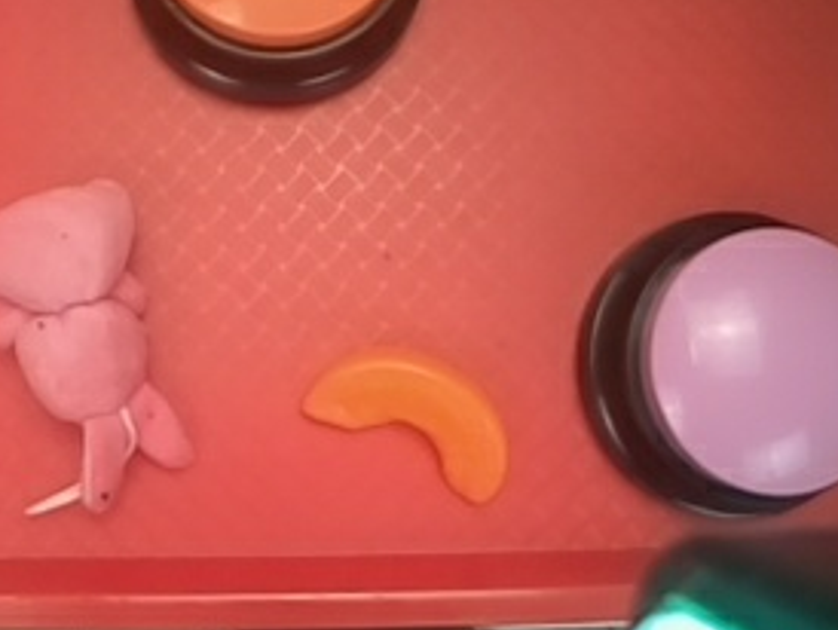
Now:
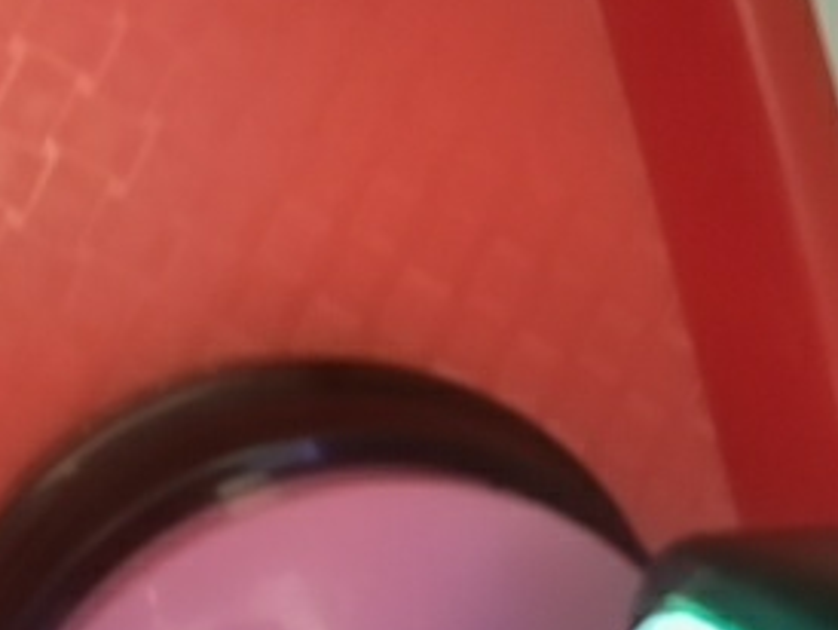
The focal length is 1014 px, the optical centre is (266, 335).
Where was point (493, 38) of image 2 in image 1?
out of view
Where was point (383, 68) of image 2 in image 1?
[827, 168]
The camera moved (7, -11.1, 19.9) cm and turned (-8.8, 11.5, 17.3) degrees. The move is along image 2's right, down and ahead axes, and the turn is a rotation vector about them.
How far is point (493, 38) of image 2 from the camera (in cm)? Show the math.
In image 1: out of view, so can't triangulate
Estimated depth ~ 13.7 cm
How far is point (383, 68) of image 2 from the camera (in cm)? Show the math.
In image 1: (827, 168)
Lens distortion: too large to triangulate
Estimated depth ~ 13.4 cm
